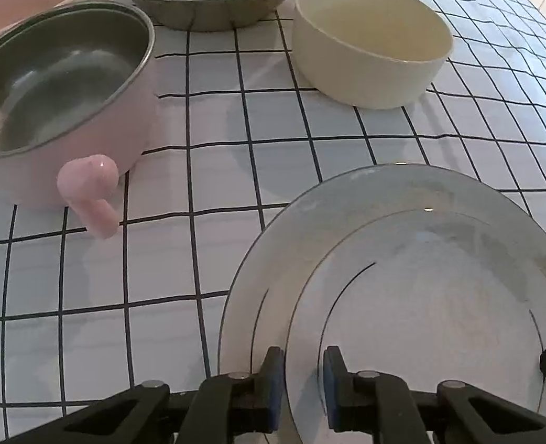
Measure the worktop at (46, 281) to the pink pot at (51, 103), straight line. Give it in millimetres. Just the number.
112
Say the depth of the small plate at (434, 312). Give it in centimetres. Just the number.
17.8
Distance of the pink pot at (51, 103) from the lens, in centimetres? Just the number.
21.5
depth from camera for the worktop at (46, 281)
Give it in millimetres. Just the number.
188
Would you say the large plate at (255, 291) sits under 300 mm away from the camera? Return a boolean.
True
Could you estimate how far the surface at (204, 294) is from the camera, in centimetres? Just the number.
19.4
